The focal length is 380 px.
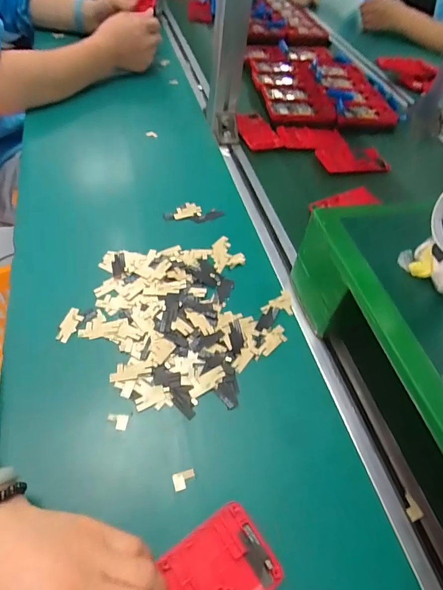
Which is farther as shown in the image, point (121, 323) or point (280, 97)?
point (280, 97)

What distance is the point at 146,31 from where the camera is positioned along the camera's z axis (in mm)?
692

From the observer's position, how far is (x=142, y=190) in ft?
2.723

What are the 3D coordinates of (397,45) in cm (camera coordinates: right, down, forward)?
(53.2, -75.4, 114.0)

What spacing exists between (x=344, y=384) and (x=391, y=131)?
21.95 inches

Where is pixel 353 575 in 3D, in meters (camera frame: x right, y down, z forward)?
(0.151, 0.322, 0.432)

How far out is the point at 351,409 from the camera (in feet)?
1.198

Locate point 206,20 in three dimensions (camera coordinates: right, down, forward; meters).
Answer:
(-0.040, -0.744, 1.020)

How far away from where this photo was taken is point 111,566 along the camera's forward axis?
225mm

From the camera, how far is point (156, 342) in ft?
1.254

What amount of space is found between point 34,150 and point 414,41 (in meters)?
1.137

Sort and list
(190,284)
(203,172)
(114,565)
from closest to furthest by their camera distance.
(114,565) → (190,284) → (203,172)

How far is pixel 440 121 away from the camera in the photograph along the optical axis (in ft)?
2.404

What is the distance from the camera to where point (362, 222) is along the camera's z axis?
363 millimetres

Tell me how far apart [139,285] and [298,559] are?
379mm

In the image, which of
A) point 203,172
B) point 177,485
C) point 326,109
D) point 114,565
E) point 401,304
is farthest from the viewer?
point 203,172

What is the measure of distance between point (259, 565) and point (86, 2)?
3.315 feet

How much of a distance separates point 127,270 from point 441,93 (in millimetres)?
688

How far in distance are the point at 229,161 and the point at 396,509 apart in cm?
49.8

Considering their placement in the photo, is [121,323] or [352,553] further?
[352,553]

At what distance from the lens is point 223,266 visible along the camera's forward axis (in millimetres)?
458

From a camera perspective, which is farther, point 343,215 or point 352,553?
point 352,553

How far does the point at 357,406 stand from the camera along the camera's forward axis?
0.369m
